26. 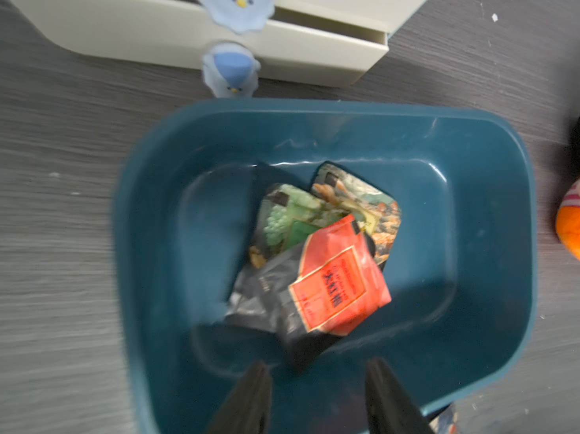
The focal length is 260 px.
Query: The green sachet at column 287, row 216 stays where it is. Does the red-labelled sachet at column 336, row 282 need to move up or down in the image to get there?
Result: up
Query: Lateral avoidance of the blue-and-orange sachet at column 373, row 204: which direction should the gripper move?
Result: left
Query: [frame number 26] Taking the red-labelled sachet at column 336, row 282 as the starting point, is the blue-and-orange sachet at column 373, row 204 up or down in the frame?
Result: up
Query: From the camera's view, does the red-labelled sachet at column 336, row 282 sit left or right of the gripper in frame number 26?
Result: right
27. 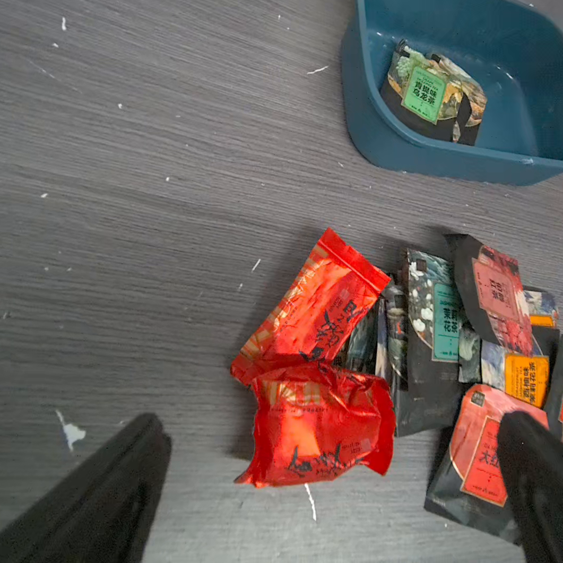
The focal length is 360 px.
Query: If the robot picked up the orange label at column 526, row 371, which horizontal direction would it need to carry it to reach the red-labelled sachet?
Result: left
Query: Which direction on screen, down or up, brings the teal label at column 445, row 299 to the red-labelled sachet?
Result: down
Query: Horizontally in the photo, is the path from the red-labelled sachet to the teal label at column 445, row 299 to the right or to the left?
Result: right
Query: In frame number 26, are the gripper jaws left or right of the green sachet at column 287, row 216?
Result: right
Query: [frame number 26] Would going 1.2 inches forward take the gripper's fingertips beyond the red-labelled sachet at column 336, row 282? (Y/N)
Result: N
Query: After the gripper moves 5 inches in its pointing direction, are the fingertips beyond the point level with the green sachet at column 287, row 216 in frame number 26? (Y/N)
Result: Y
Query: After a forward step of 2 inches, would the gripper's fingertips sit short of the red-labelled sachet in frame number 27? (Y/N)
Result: Y
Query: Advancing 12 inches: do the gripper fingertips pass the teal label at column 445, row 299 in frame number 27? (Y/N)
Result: Y
